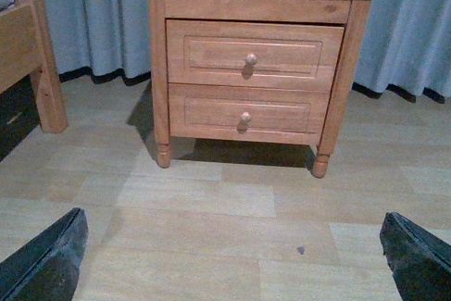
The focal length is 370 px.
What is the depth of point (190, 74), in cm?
79.9
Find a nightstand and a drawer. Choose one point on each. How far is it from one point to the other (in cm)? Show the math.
Nightstand: pixel (256, 39), depth ≈ 74.9 cm
Drawer: pixel (209, 53), depth ≈ 77.1 cm
Gap across the image ≈ 9.8 cm
Depth gap = 77.1 − 74.9 = 2.2 cm
Straight-line distance = √(gap across the image² + depth gap²) = √(9.8² + 2.2²) = 10.0 cm
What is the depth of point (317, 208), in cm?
84.9
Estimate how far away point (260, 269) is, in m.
0.700
